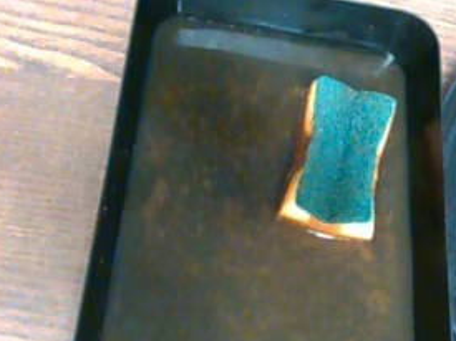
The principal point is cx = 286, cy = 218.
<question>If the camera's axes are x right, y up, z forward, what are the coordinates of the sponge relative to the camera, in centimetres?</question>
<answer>(2.3, 1.2, 30.7)</answer>
